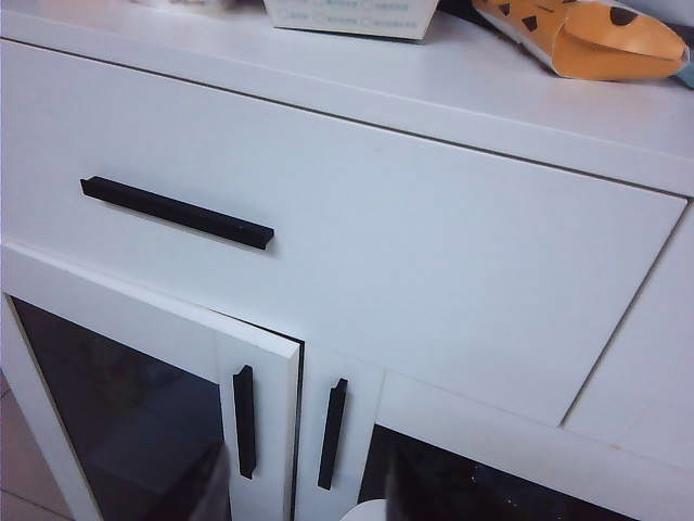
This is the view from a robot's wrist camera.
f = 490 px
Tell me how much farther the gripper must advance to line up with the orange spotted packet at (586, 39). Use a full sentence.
Only counting the approach direction, the orange spotted packet at (586, 39) is forward of the fingertip plane by 265 millimeters.

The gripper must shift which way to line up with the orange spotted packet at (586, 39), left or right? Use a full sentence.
In this image, the orange spotted packet at (586, 39) sits on the gripper's right.

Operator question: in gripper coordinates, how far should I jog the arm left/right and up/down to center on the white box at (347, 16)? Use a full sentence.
Aligning the claw with the white box at (347, 16) in the gripper frame takes 1 millimeter left and 46 millimeters up.

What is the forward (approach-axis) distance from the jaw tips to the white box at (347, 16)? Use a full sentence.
The along-axis distance from the fingertips to the white box at (347, 16) works out to 310 millimeters.

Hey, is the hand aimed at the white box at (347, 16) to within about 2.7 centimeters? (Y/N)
N.

